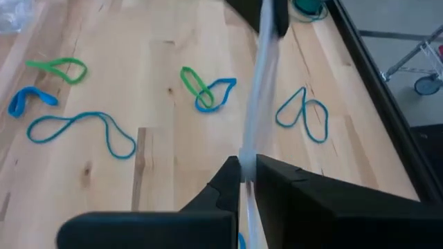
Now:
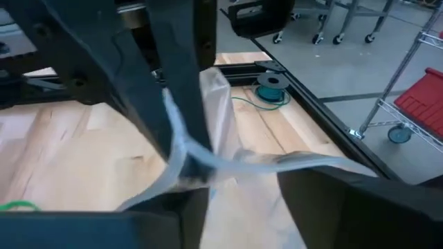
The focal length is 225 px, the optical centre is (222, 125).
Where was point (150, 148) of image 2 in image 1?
[181, 36]
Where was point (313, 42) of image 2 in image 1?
out of view
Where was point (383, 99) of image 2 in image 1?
[428, 43]
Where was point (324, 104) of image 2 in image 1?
[362, 36]
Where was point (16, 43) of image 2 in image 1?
out of view
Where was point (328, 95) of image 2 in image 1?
[370, 28]
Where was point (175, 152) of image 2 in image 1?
moved
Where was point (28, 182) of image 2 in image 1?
[75, 45]
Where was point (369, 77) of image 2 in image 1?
[427, 15]
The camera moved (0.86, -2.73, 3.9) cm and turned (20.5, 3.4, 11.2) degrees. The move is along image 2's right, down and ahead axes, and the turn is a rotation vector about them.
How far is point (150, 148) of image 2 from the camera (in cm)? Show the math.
Same point in image 1: (181, 36)
Lens distortion: small
Without the rotation = (181, 36) rotated by (-20.5, -3.4, -11.2) degrees = (162, 130)
Disparity in y = 130 - 148 = -18 px
Pixels from centre = 130 - 125 = 5 px
Depth = (focal length · move down - pixels from centre · move ahead) / disparity = (225 · (-2.73) - 5 · 3.9) / (-18) = (-614.25 - 19.5) / (-18) = -633.75 / (-18) = 35.2 cm
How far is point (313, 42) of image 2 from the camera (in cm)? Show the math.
Same point in image 1: out of view, so can't triangulate
Depth by eye ≈ 293.1 cm
